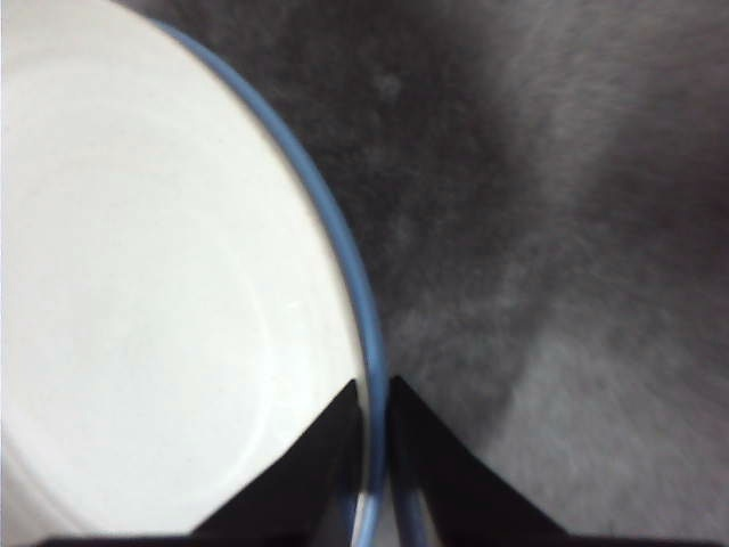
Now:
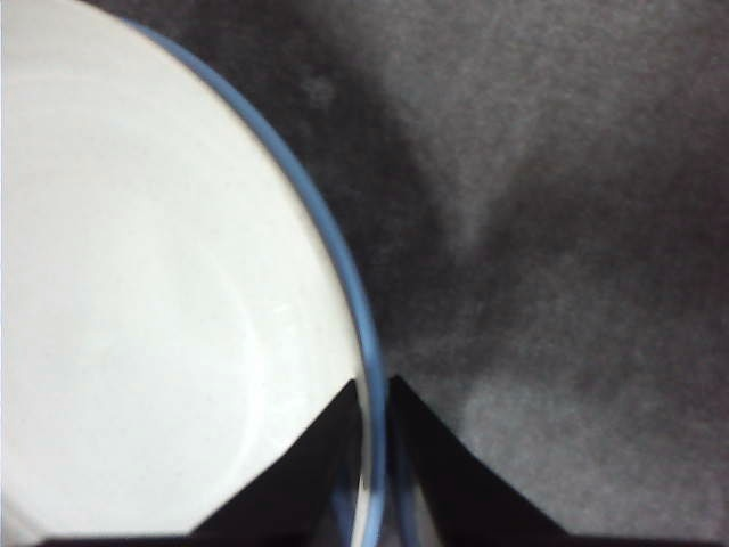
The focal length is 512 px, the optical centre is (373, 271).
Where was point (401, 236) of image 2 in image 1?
[453, 211]
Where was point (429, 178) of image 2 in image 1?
[480, 159]
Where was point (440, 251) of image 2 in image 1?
[487, 223]
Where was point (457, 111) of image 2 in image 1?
[505, 101]
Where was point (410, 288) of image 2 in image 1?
[460, 257]
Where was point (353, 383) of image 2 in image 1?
on the gripper
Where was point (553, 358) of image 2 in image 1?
[586, 317]
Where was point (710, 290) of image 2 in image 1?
out of view
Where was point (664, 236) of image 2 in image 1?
[686, 206]
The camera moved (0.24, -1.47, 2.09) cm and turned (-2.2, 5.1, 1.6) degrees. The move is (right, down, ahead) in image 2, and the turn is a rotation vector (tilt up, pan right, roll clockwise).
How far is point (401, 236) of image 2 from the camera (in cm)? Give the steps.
In image 1: (453, 211)
Lens distortion: small
With the camera's turn undone = (453, 211) rotated by (2.2, -5.1, -1.6) degrees = (405, 190)
Shift in y = 190 − 236 = -46 px
Pixels from centre = 190 − 271 = -81 px
Depth = (focal length × move down − pixels from centre × move ahead) ÷ shift = (512 × (-1.47) − (-81) × 2.09) ÷ (-46) = (-752.64 − (-169.29)) ÷ (-46) = -583.35 ÷ (-46) = 12.7 cm
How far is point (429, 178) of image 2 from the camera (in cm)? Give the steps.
In image 1: (480, 159)
Lens distortion: small
With the camera's turn undone = (480, 159) rotated by (2.2, -5.1, -1.6) degrees = (431, 138)
Shift in y = 138 − 178 = -40 px
Pixels from centre = 138 − 271 = -133 px
Depth = (focal length × move down − pixels from centre × move ahead) ÷ shift = (512 × (-1.47) − (-133) × 2.09) ÷ (-40) = (-752.64 − (-277.97)) ÷ (-40) = -474.67 ÷ (-40) = 11.9 cm
